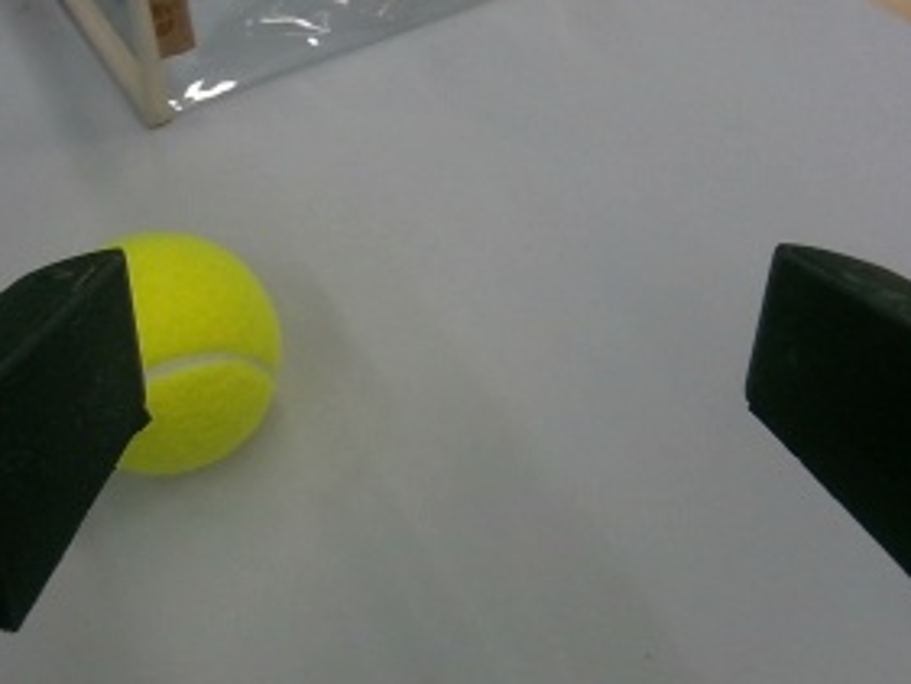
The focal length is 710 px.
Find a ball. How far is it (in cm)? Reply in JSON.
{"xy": [196, 351], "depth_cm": 17.5}
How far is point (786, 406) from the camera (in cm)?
9.0
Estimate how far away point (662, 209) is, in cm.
27.3
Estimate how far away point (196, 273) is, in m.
0.185
